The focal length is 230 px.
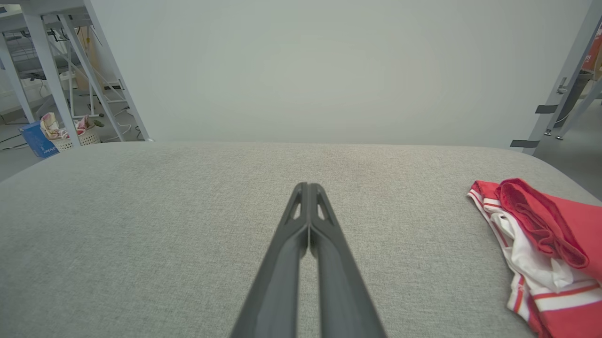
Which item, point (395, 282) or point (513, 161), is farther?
point (513, 161)

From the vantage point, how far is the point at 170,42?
2.065 ft

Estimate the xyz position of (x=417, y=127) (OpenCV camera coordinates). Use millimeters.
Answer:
(310, -106, 603)

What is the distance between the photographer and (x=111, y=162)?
44.6 centimetres

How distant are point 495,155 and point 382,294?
368mm

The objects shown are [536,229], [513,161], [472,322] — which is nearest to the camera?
[472,322]

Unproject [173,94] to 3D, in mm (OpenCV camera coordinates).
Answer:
(-395, -234, 721)

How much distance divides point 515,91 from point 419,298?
57.8 centimetres

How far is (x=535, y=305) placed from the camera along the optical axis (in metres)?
0.175

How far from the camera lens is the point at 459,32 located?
47.6cm

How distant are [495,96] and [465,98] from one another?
0.063 meters

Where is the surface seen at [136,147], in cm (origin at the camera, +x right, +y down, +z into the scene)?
(-36.3, -4.7, 51.1)

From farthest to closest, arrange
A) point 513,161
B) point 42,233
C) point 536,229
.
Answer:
point 513,161
point 42,233
point 536,229

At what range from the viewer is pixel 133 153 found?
1.564 feet

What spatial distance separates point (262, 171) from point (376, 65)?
1.266 ft

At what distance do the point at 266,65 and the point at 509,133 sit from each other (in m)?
0.640

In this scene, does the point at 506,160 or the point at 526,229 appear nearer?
the point at 526,229

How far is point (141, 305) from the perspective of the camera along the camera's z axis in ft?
0.683

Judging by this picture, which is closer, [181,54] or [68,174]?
[68,174]

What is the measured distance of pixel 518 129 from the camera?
551mm

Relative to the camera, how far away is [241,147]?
1.554ft

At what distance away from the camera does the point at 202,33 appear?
59.7 cm

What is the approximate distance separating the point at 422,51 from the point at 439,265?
47.9 centimetres
